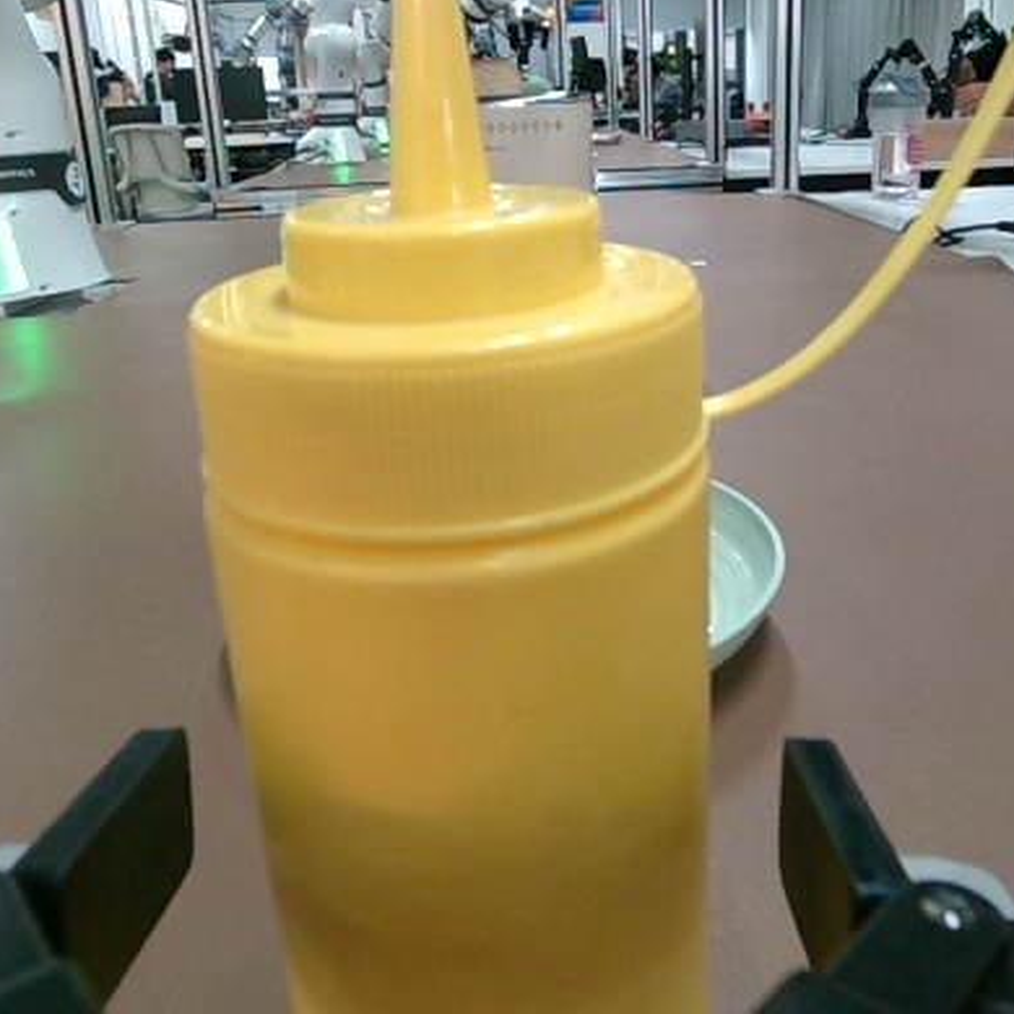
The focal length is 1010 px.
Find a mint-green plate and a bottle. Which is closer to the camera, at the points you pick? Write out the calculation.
Mint-green plate: pixel (750, 557), depth ≈ 37.6 cm
Bottle: pixel (456, 427), depth ≈ 9.6 cm
Compare the depths: 9.6 < 37.6
Answer: bottle
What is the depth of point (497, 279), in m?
0.101
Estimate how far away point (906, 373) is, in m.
0.659
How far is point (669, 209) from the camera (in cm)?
155.0
